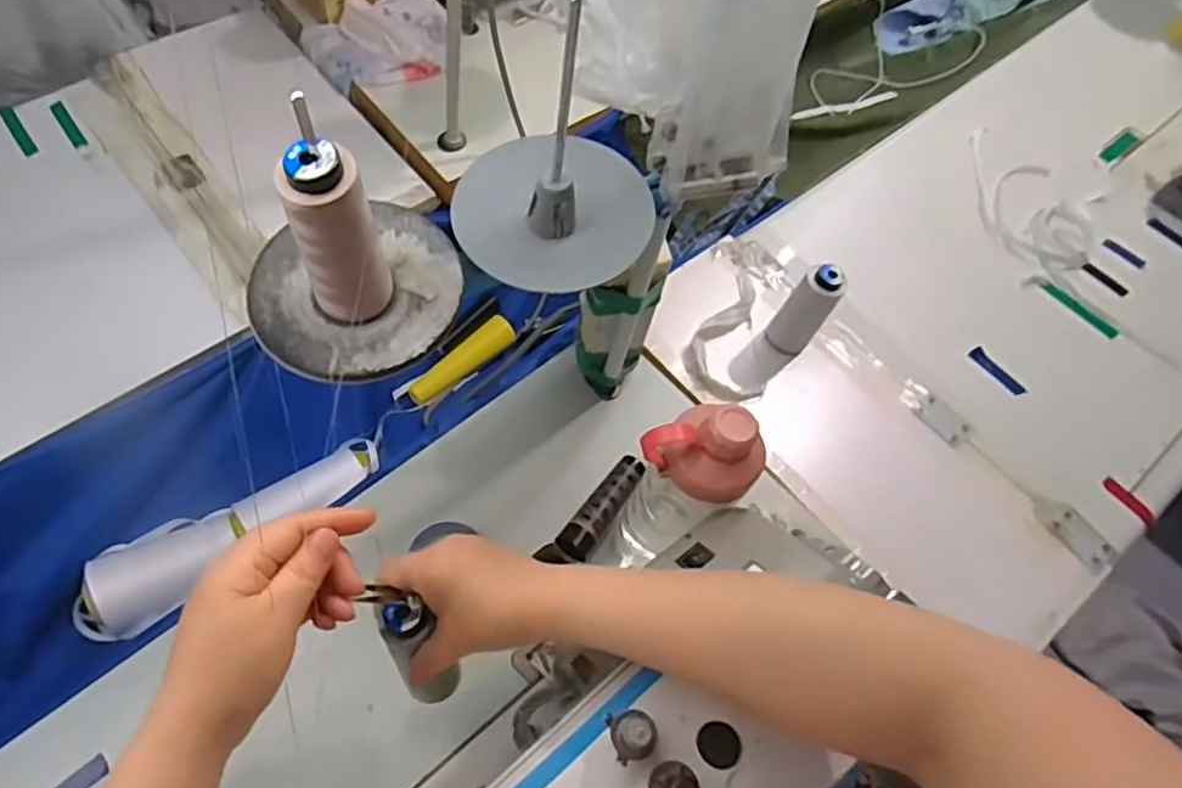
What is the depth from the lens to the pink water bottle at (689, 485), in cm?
56.4
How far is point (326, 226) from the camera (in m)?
0.344
